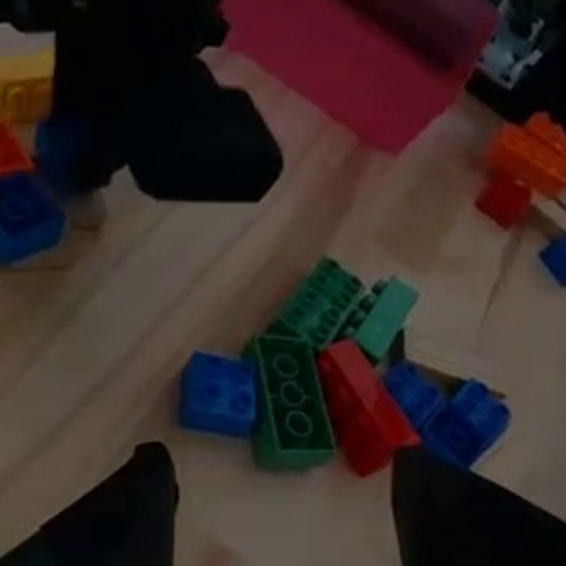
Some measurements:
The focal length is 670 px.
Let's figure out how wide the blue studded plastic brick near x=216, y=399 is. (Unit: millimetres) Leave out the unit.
35
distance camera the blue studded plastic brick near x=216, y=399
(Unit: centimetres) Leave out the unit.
31.0
